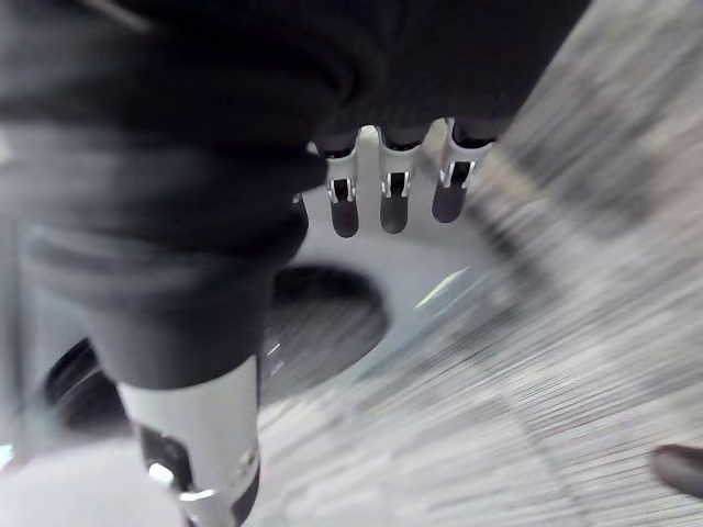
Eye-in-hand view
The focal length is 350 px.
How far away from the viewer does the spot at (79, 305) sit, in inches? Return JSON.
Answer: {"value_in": 2.5}
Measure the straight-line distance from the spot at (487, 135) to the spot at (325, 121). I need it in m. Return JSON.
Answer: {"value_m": 0.073}
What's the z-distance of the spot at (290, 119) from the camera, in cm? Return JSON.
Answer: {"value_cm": 5.7}
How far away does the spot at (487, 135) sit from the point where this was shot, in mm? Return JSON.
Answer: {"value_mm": 113}
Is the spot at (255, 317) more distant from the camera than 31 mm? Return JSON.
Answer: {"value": true}
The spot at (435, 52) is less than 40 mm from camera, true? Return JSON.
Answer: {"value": false}
